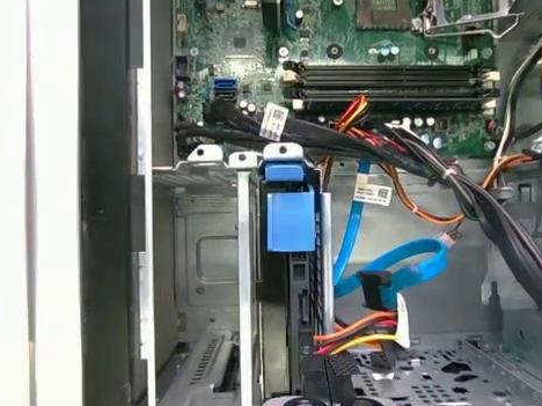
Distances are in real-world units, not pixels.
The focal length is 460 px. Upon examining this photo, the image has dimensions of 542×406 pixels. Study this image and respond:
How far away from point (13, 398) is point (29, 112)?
224 millimetres

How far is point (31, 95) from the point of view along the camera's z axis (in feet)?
1.209

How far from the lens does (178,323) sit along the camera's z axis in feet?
1.167

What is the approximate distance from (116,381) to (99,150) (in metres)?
0.093

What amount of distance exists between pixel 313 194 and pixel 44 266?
0.259 metres

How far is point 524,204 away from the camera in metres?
0.305

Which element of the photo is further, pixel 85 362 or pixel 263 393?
pixel 263 393

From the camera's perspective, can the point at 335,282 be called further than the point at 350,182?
No

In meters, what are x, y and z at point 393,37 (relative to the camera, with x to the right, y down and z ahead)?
(0.095, -0.128, 0.350)

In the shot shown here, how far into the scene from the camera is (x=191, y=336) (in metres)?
0.360

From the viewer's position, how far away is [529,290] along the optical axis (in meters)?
0.237

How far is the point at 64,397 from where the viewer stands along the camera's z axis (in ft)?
1.204

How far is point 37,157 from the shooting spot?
1.209ft

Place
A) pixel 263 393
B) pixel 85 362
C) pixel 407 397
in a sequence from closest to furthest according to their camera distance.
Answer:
pixel 85 362, pixel 263 393, pixel 407 397

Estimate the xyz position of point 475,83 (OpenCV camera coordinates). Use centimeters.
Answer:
(15.5, -9.0, 33.8)

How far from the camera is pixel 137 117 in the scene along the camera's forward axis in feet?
0.640

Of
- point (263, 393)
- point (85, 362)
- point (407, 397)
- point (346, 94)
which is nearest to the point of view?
point (85, 362)

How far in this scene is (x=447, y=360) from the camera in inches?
12.87

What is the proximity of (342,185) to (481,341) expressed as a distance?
0.549ft

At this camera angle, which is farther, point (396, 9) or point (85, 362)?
point (396, 9)

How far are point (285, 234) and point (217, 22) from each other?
0.215 meters

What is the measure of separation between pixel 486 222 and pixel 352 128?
0.336ft

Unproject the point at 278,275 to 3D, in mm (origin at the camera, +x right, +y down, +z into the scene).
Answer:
(4, 33, 211)
